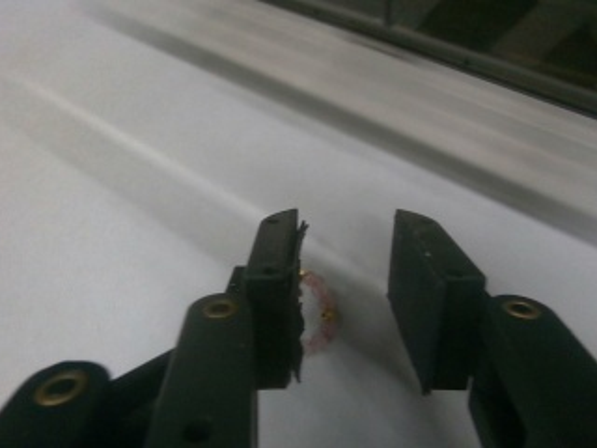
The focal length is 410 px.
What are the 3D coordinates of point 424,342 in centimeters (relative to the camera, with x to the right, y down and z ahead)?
(2.4, 2.3, 7.7)

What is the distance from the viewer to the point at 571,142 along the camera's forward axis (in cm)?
14.5

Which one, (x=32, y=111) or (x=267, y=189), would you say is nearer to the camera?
(x=267, y=189)

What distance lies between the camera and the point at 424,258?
3.03 inches

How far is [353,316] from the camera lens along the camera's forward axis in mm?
119

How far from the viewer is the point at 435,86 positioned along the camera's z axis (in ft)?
0.538

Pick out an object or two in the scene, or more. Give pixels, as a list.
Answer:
- small pink bead bracelet [318,310]

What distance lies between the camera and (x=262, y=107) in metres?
0.165

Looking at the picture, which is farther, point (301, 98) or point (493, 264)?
point (301, 98)

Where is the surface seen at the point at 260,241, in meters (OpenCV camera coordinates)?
(-0.008, 0.004, 0.087)

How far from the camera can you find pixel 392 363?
111mm

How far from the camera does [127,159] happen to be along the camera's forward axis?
0.513ft

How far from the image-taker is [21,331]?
12.4 cm

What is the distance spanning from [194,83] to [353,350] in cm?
12.9

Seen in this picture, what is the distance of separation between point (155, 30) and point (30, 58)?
0.060m

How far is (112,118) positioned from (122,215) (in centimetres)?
5.0

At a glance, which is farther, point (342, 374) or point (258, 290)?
point (342, 374)

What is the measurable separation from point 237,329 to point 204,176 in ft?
0.305
